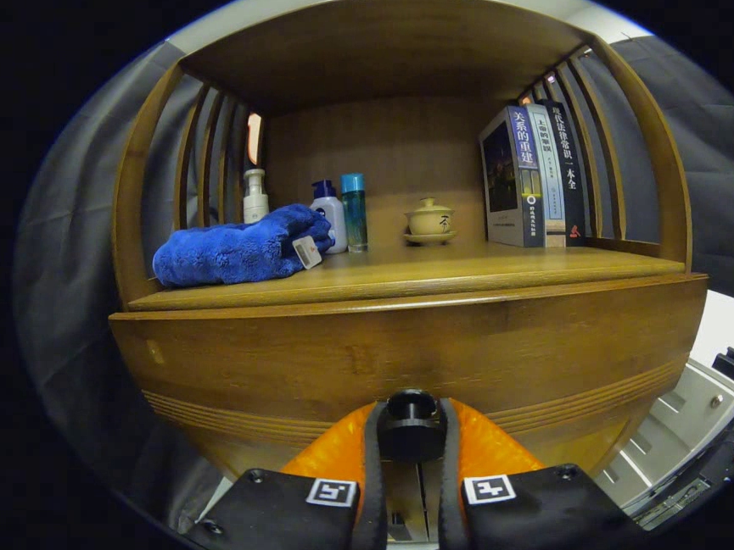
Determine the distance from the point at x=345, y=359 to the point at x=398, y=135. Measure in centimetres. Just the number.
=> 51.7
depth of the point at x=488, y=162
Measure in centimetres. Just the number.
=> 43.2
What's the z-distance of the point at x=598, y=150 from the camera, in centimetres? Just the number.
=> 24.4
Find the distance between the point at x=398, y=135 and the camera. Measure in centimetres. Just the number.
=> 49.7
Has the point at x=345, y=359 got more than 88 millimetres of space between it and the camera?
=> yes
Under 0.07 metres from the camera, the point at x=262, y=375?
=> no
